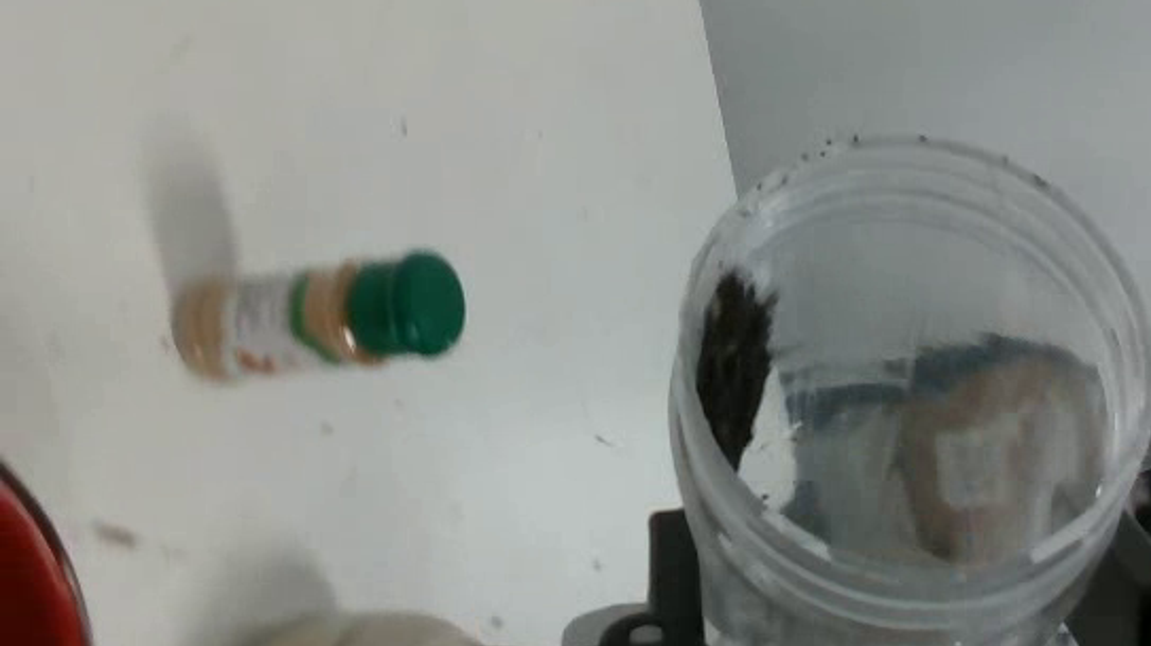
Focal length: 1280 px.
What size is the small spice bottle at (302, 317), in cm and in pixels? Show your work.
True size ≈ 10.5 cm
Opposite edges: (174, 332), (463, 300)
Size in the image = √((463 − 174)² + (332 − 300)²) = 291 px
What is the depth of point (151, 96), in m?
0.453
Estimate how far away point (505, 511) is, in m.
0.628
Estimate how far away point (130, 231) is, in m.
0.442
